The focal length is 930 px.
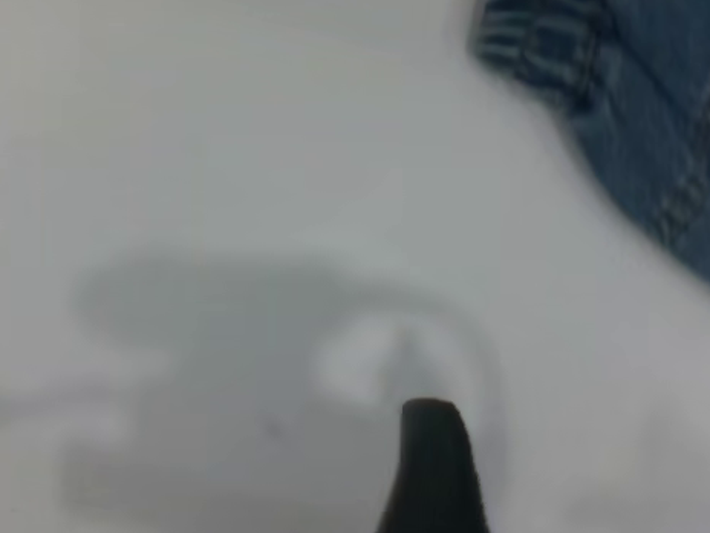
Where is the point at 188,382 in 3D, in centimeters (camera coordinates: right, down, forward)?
(-5.7, 4.0, 31.8)

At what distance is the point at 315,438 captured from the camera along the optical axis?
324mm

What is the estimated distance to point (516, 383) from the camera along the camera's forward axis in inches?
13.51

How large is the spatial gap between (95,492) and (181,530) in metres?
0.031

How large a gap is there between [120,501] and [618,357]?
185mm

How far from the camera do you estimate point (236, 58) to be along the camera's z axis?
1.111ft

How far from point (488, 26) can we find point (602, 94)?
1.87 inches

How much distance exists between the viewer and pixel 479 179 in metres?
0.351

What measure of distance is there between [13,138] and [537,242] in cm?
19.2

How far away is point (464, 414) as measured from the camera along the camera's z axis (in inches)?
13.27

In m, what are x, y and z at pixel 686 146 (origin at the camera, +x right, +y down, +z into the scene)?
(0.120, -0.044, 0.347)

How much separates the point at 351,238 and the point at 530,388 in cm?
8.5

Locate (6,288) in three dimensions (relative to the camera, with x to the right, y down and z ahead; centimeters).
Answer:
(-11.6, 0.7, 31.0)

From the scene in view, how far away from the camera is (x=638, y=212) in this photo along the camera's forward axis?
351 millimetres

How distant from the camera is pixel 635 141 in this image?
34.6 centimetres

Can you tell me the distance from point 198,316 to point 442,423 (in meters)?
0.215

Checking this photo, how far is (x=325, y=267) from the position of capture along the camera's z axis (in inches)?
13.17

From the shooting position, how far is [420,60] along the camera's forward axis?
35.2cm
